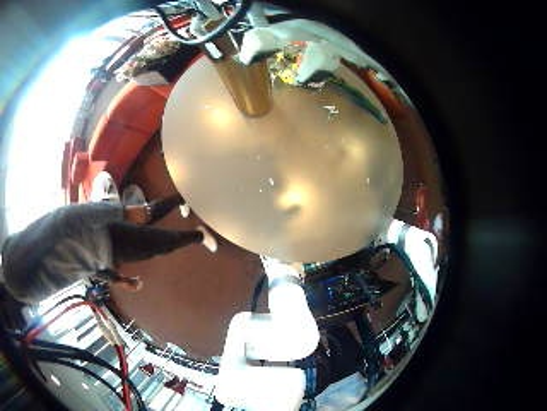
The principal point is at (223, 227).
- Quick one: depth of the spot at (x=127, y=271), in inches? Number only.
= 80.1
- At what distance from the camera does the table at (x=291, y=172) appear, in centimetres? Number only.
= 28.4
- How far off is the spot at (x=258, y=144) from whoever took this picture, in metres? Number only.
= 0.290
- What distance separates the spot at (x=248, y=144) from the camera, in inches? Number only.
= 11.7
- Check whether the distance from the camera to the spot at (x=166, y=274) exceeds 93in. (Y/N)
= N
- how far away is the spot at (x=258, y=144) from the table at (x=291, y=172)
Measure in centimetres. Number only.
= 11.0
